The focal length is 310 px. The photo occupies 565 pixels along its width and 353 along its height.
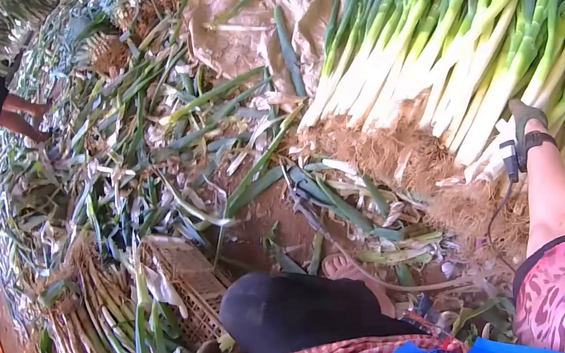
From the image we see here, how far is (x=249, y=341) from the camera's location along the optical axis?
0.454m

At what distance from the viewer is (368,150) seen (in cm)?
71.4

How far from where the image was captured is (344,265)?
81.7 cm

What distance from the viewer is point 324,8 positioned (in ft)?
3.614

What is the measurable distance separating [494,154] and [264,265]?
69.8 cm

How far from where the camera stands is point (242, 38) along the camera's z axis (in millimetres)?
1139

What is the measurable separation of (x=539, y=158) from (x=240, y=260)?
84.9cm

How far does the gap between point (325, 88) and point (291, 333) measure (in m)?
0.728

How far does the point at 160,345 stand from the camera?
2.085 feet

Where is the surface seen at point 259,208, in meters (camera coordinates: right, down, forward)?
(-0.071, 0.097, 0.967)

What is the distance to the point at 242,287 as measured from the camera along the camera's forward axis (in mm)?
505

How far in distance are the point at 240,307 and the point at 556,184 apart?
498 mm

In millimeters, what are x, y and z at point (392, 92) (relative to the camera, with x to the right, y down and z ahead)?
(258, -216, 721)

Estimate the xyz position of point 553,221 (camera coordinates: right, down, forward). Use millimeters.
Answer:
(299, 38, 248)

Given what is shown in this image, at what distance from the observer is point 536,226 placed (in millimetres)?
271

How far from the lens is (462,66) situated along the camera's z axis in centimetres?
58.5
